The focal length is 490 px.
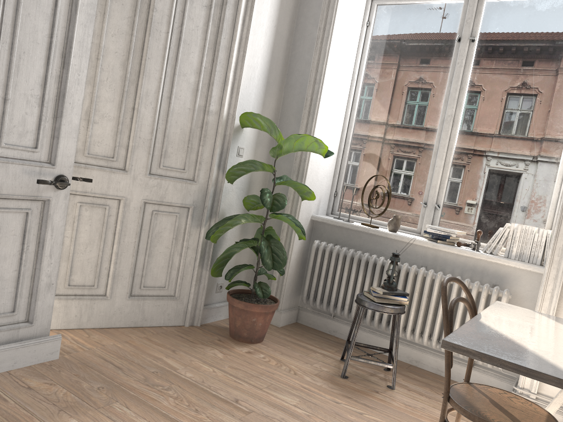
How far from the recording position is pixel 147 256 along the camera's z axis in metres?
3.38

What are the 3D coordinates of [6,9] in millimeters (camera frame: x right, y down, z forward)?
(-1250, -937, 2215)

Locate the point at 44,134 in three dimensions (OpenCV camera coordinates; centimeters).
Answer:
(-121, -41, 248)

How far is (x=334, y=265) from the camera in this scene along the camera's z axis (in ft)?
12.7

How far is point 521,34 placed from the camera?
3.55 metres

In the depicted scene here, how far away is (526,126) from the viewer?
352cm

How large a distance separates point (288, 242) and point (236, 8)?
5.91 feet

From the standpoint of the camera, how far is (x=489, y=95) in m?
3.66

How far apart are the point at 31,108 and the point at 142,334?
164 cm

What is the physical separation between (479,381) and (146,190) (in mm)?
2652

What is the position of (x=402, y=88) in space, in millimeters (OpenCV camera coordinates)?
(1002, -1046, 4029)

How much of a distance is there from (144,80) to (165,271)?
1316mm

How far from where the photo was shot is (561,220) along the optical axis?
9.65ft

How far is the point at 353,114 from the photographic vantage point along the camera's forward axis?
4244 mm

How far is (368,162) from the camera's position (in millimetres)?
4177

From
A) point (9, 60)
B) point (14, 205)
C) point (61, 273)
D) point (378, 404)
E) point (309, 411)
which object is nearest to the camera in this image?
point (9, 60)

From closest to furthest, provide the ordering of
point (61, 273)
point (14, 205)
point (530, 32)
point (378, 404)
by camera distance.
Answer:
point (14, 205)
point (378, 404)
point (61, 273)
point (530, 32)

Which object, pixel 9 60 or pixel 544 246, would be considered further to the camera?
pixel 544 246

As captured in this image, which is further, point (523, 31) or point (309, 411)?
point (523, 31)

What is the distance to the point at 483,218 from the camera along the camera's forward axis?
3663 mm

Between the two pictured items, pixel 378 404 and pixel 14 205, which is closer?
pixel 14 205

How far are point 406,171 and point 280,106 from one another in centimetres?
116

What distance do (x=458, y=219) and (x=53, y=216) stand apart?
9.29 feet
